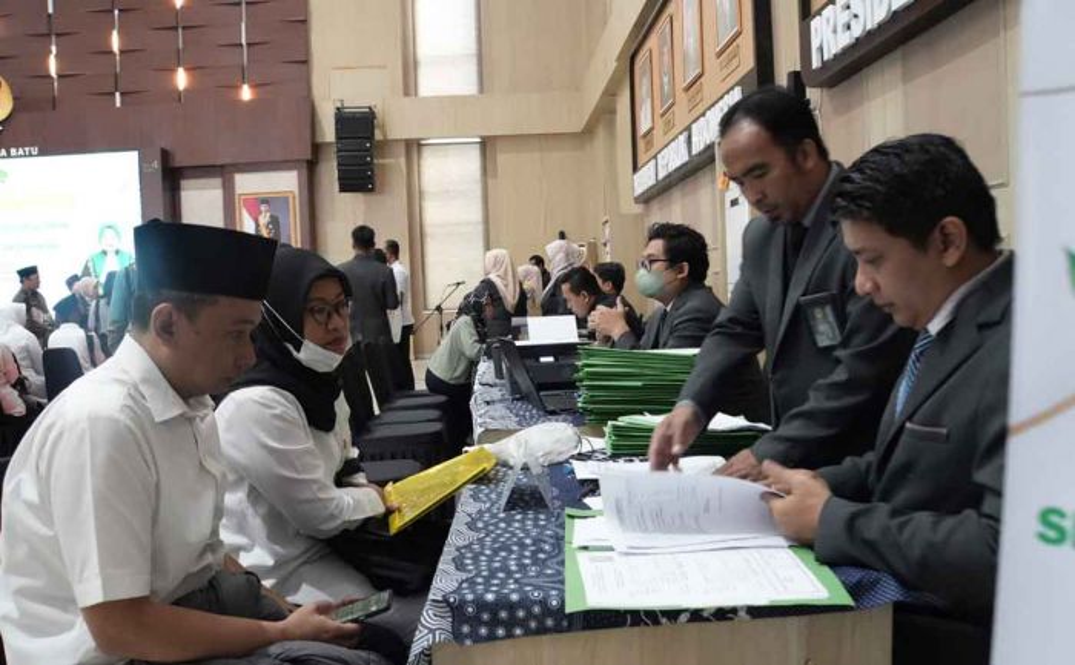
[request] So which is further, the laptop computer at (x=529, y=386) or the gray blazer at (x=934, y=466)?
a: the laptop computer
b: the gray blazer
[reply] a
